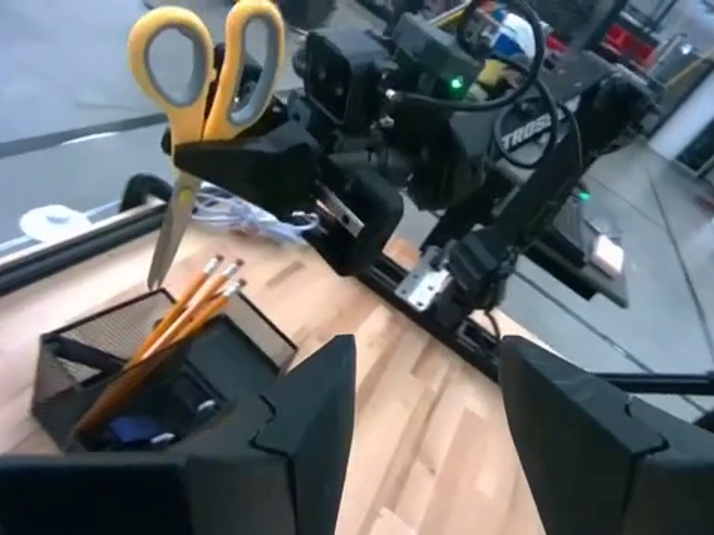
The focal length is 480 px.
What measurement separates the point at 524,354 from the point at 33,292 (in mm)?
516

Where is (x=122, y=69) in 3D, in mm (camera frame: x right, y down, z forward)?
(-1146, -976, 2430)

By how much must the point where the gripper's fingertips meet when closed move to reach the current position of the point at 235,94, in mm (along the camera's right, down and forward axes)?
(-81, -113, 153)

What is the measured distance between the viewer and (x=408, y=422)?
56.4 cm

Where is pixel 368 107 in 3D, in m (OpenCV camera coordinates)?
(0.008, -0.101, 0.305)

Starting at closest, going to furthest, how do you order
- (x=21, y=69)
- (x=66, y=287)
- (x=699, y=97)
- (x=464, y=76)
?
(x=464, y=76) < (x=66, y=287) < (x=21, y=69) < (x=699, y=97)

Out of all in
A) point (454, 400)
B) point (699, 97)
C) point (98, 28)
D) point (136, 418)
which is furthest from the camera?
point (699, 97)

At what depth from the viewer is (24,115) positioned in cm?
188.6

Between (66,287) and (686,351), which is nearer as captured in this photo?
(66,287)

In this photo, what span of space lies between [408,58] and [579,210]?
94.2 centimetres

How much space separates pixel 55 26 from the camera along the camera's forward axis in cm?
243.2

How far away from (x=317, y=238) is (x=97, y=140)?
6.563ft

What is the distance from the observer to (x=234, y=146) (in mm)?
272

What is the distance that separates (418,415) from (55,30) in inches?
106.97

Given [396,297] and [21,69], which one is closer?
[396,297]

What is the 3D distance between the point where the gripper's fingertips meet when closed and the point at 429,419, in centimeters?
50.7

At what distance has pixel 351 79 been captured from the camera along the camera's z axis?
11.23 inches

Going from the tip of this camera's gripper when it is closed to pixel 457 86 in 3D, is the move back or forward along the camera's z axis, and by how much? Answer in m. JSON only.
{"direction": "forward", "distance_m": 0.222}

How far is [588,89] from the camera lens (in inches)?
18.04

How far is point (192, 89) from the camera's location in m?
0.245

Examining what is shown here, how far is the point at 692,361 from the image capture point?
113.36 inches

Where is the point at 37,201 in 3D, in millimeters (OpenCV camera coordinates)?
(-1038, -216, 1627)

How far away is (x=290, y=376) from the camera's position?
8.2cm

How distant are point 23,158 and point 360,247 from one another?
74.33 inches

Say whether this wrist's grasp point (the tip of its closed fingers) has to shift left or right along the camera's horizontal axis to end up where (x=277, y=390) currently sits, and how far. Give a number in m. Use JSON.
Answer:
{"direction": "left", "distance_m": 0.029}

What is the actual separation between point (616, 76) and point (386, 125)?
0.945ft

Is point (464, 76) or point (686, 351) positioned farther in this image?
point (686, 351)
